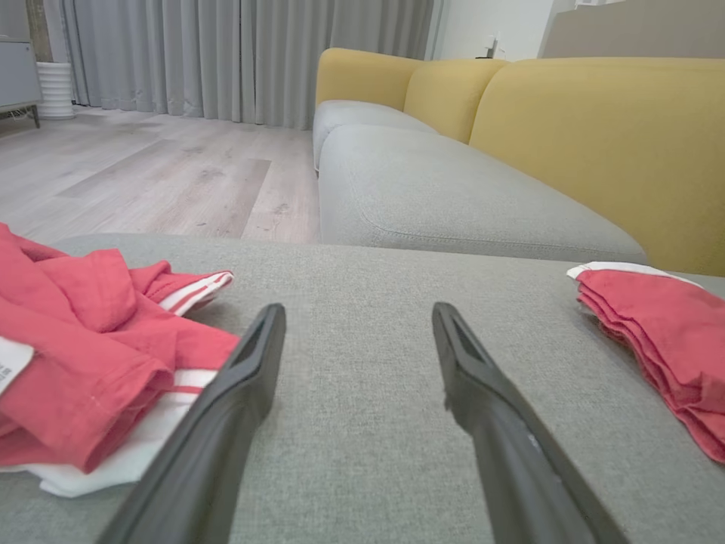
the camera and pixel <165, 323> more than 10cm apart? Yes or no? yes
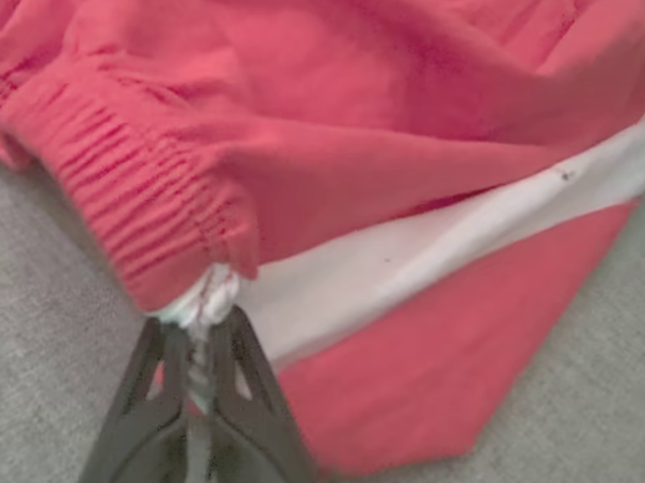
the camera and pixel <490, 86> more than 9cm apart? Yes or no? yes
